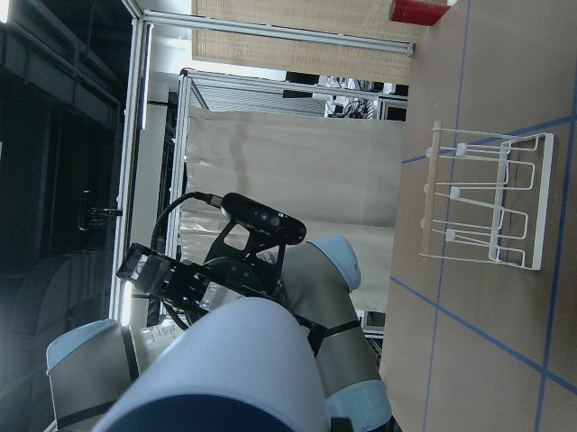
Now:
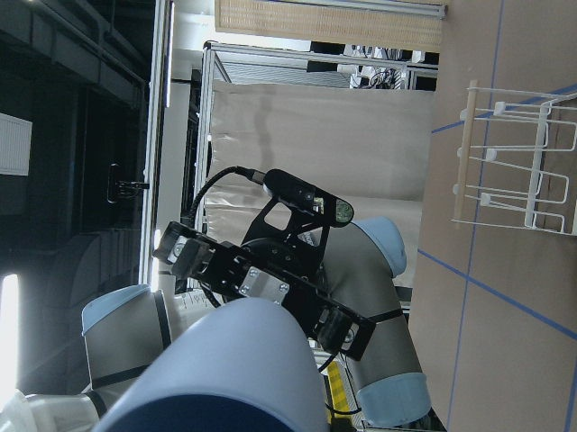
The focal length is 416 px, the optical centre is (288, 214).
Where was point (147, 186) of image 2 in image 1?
[120, 212]
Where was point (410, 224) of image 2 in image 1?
[383, 250]
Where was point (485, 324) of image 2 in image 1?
[454, 353]
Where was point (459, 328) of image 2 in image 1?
[430, 356]
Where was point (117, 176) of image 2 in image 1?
[90, 201]
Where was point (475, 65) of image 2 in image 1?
[441, 101]
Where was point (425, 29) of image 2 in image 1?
[396, 62]
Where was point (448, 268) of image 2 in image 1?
[419, 296]
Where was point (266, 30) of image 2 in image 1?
[242, 59]
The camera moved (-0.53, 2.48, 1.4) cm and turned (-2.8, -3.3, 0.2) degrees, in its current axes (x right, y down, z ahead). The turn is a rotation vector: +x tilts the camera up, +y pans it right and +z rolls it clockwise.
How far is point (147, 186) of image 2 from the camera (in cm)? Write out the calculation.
Same point in image 1: (120, 212)
Lens distortion: small
With the camera's turn undone = (120, 212) rotated by (2.8, 3.3, -0.2) degrees = (147, 192)
Parallax in y = 192 - 186 = 6 px, too small to triangulate
Depth: about 134.6 cm
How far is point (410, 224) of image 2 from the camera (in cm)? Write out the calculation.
Same point in image 1: (383, 250)
Lens distortion: small
With the camera's turn undone = (383, 250) rotated by (2.8, 3.3, -0.2) degrees = (408, 230)
Parallax in y = 230 - 224 = 6 px, too small to triangulate
Depth: about 188.3 cm
